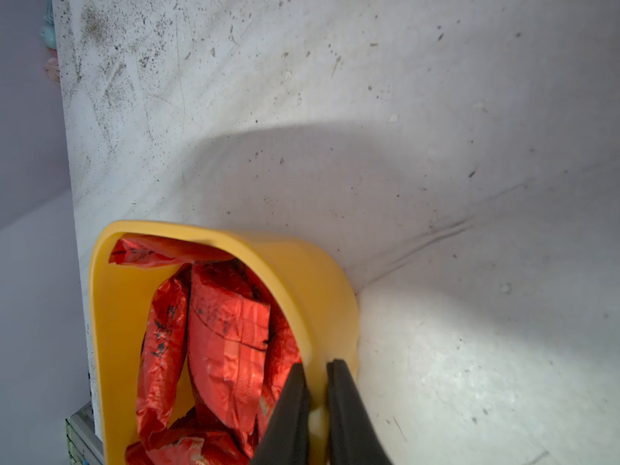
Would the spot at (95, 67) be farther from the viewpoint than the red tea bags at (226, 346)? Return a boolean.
True
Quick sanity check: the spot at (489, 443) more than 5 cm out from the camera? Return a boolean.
True
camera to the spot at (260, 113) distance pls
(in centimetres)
16 cm.
